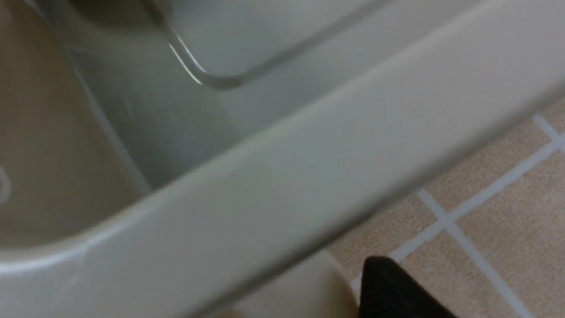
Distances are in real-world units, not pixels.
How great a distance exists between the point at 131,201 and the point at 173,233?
0.096m

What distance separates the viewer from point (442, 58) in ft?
0.215

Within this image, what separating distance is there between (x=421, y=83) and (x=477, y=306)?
9.4 centimetres

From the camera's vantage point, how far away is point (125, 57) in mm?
166

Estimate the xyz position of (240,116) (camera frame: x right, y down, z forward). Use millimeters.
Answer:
(-12, -12, 159)

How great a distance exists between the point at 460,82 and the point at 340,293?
6.1 centimetres

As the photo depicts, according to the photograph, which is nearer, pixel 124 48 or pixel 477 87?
pixel 477 87

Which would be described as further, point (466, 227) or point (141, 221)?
point (466, 227)

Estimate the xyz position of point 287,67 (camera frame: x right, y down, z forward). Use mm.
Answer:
(1, -26, 164)

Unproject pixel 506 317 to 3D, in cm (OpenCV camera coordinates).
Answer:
(5.3, 3.8, 14.0)

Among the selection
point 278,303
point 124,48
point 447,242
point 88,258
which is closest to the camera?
point 88,258

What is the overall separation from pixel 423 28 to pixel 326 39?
28 mm

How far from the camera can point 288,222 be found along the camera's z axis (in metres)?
0.058

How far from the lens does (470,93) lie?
0.063 metres

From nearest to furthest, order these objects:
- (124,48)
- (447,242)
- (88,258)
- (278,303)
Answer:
1. (88,258)
2. (278,303)
3. (447,242)
4. (124,48)

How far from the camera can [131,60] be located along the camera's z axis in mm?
165

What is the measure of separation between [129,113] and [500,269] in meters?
0.105

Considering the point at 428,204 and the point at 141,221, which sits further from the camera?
the point at 428,204

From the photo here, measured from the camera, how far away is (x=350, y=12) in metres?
0.171

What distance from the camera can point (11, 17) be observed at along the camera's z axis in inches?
6.60

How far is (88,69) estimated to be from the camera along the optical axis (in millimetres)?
164

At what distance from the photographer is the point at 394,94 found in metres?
0.064

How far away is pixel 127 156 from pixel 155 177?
0.034 ft
